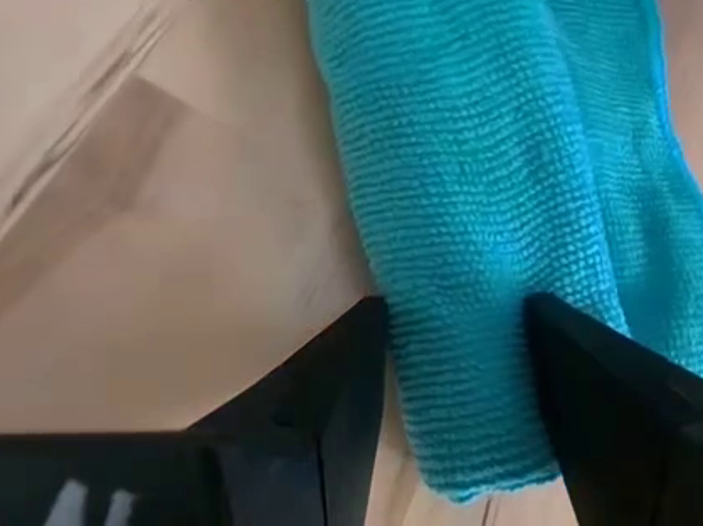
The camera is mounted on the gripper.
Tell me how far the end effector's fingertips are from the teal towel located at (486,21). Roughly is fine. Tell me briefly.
63 millimetres, roughly.
